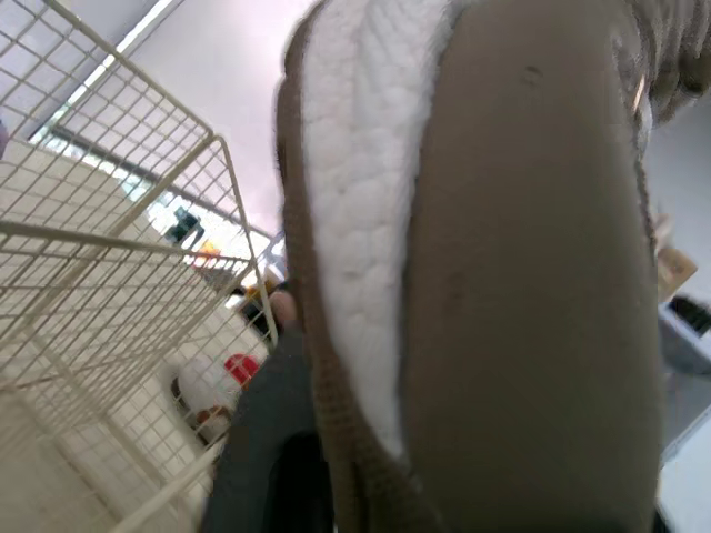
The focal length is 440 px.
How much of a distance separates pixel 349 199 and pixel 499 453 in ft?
0.14

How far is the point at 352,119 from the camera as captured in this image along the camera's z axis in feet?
0.22

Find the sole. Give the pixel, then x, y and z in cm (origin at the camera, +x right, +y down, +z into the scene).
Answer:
[356,222], at (0.0, -0.7, 6.3)

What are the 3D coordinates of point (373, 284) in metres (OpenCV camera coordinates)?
(0.002, 0.002, 0.060)

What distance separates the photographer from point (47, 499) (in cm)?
25.9

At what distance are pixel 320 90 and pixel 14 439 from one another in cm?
32.0

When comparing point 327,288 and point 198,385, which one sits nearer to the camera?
point 327,288

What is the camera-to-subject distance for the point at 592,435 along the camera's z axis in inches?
2.44

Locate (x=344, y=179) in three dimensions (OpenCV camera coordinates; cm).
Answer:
(-0.2, -1.3, 6.5)

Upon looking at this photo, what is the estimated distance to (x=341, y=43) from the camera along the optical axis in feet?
0.23

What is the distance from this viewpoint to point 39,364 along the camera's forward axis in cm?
32.0

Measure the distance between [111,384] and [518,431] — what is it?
0.35m

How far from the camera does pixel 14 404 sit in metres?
0.29

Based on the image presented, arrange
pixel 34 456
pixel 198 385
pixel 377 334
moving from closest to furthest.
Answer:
pixel 377 334 < pixel 34 456 < pixel 198 385

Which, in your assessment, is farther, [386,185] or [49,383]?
[49,383]

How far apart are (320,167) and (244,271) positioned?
0.25m

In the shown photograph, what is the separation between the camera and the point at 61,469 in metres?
0.28

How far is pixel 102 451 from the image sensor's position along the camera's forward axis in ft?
1.01
